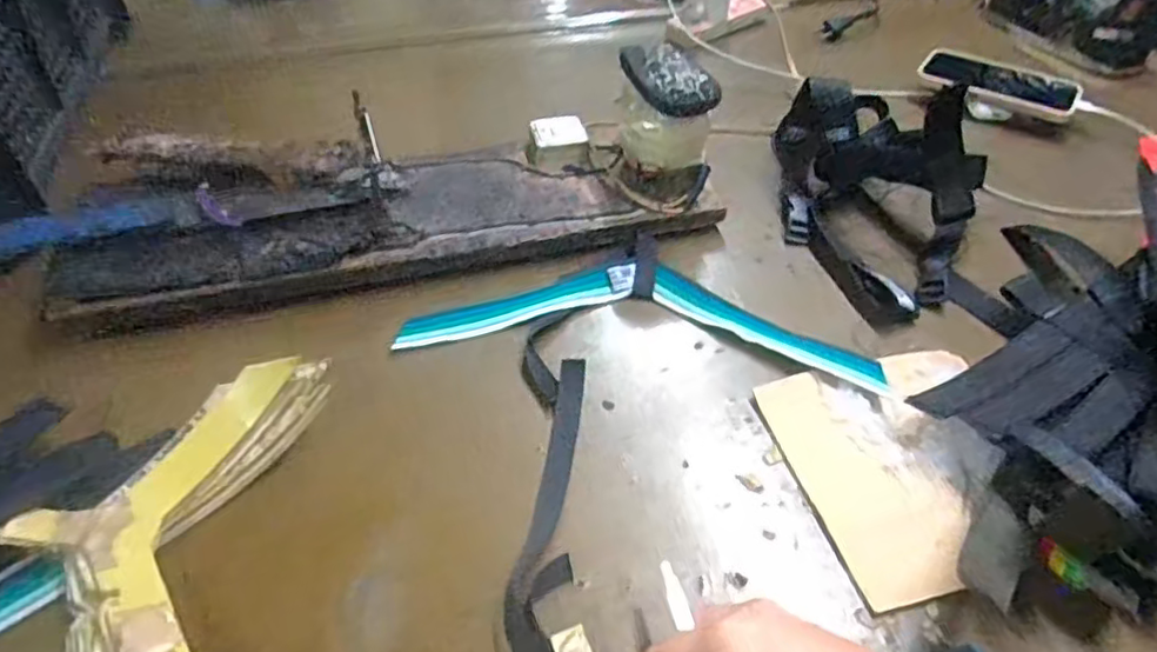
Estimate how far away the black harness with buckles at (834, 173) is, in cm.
55.9
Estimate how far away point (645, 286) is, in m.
0.53
